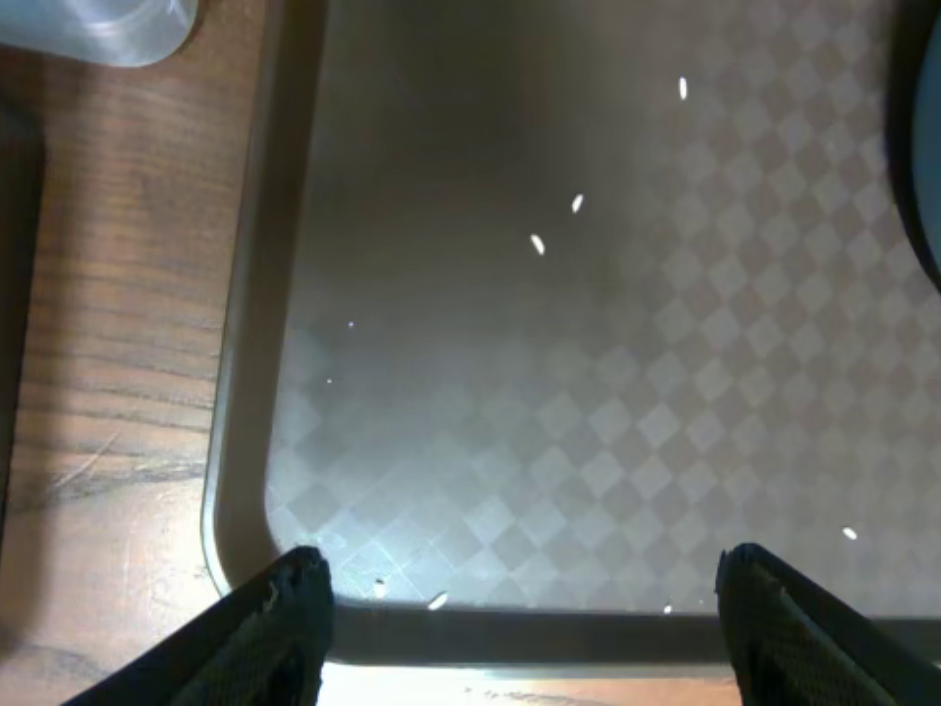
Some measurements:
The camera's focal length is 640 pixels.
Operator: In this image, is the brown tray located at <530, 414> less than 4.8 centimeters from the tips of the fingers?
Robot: No
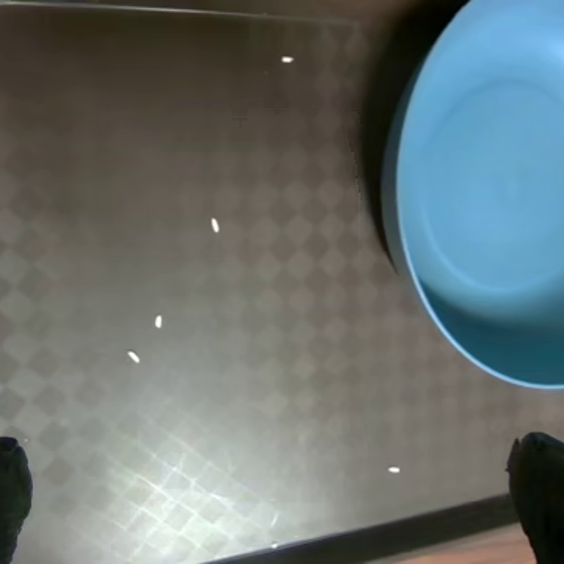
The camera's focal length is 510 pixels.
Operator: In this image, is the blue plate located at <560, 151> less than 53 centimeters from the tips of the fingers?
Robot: Yes
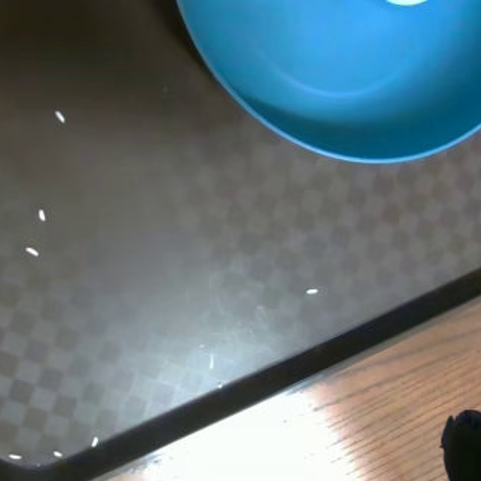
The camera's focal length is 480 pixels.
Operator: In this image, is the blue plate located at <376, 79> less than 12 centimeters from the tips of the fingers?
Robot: No
